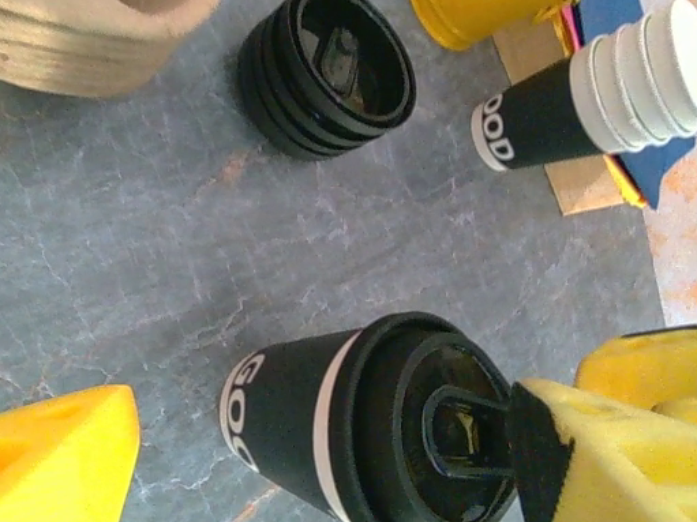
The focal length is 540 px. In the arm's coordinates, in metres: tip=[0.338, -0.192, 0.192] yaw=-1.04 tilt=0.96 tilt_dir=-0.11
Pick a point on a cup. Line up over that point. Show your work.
Cup: pixel (375, 421)
Where the gripper would land: (54, 380)
Gap right in the image ≈ 0.073 m
Gap up in the image ≈ -0.013 m
Image right, in the arm's axes = (cos(yaw), sin(yaw)) = (cos(-1.04), sin(-1.04)) = (0.506, -0.862)
Image up, in the arm's axes = (-sin(yaw), cos(yaw)) = (0.862, 0.506)
Move = gap right × image right + gap up × image up = 0.073 × (0.506, -0.862) + (-0.013) × (0.862, 0.506) = (0.026, -0.070) m
Goal = tip + move = (0.338, -0.192) + (0.026, -0.070) = (0.364, -0.262) m
Distance to move = √(0.026² + (-0.070)²) = 0.075 m
Already lined up (within 0.02 m)? 0.075 ≥ 0.02, so no
